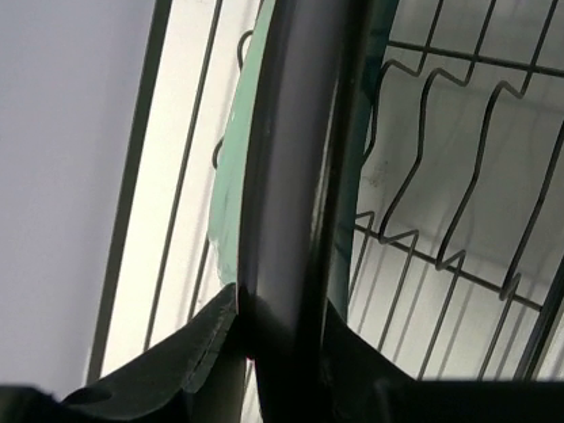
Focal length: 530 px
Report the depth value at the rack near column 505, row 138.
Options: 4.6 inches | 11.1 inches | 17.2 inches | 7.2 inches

11.1 inches

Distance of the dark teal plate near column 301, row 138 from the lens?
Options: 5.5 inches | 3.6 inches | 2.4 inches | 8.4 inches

3.6 inches

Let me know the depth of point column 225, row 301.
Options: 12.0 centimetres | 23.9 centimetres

12.0 centimetres

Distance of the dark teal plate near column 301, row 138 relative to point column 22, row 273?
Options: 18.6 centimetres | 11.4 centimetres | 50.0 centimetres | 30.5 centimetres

50.0 centimetres

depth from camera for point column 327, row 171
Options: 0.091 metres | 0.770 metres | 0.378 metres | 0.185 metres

0.091 metres

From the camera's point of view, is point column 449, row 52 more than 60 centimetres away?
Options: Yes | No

No

